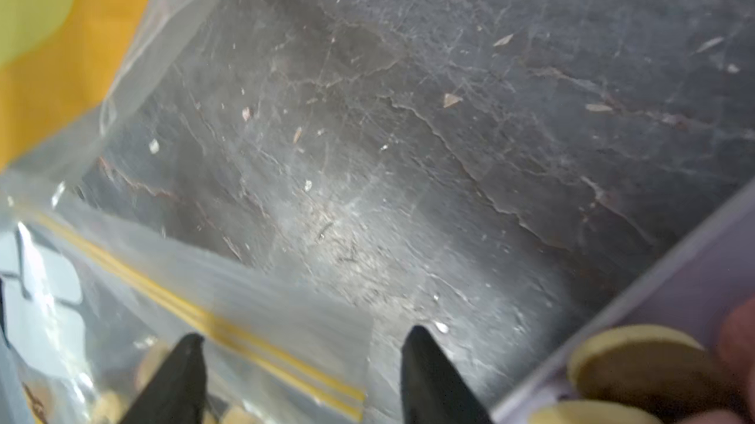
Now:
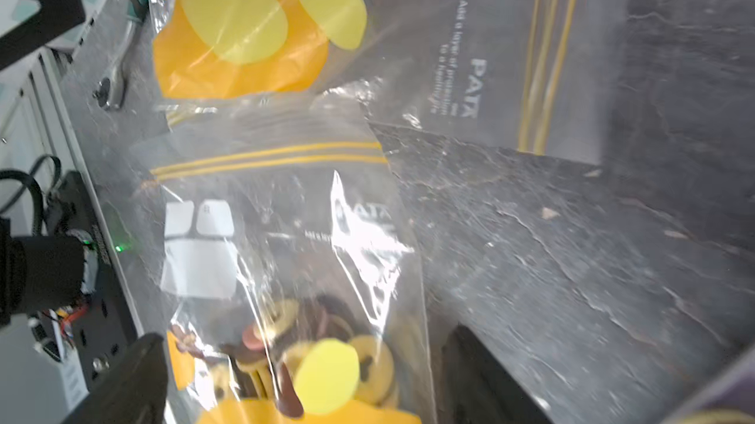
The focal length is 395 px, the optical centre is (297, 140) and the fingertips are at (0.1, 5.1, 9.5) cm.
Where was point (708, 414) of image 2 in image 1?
[618, 331]
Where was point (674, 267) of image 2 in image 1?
[596, 149]
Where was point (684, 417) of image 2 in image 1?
[592, 336]
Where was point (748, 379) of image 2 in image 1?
[671, 281]
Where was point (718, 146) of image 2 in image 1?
out of view
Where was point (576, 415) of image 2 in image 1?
[477, 338]
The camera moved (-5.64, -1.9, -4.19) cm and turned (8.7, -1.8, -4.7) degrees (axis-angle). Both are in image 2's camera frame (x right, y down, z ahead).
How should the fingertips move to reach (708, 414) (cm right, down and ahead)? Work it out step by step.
Match in image 1: (618, 331)
Lens distortion: small
Without the rotation = (618, 331) rotated by (-8.7, 1.8, 4.7) degrees = (651, 449)
Disparity in x = 651 - 708 = -57 px
Pixels from centre = 651 - 297 = 354 px
Depth = (focal length × move right - pixels from centre × move ahead) / disparity = (395 × (-5.64) - 354 × (-4.19)) / (-57) = (-2227.8 - (-1483.26)) / (-57) = -744.54 / (-57) = 13.1 cm
Right of the camera ≈ 13.6 cm
Down from the camera ≈ 8.5 cm
From the fingertips = (right, down, depth) - fingertips = (13.6, 8.5, 13.1) - (0.1, 5.1, 9.5) = (13.5, 3.4, 3.6) cm
Would the fingertips close on that exact spot? no
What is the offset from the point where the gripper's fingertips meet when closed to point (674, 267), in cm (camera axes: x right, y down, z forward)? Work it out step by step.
Match in image 1: (596, 149)
Lens distortion: small
Without the rotation = (596, 149) rotated by (-8.7, 1.8, 4.7) degrees = (618, 237)
Disparity in x = 618 - 674 = -56 px
Pixels from centre = 618 - 297 = 321 px
Depth = (focal length × move right - pixels from centre × move ahead) / disparity = (395 × (-5.64) - 321 × (-4.19)) / (-56) = (-2227.8 - (-1344.99)) / (-56) = -882.81 / (-56) = 15.8 cm
Right of the camera ≈ 15.1 cm
Down from the camera ≈ 4.8 cm
From the fingertips = (right, down, depth) - fingertips = (15.1, 4.8, 15.8) - (0.1, 5.1, 9.5) = (15.0, -0.3, 6.3) cm
Would the fingertips close on that exact spot? no
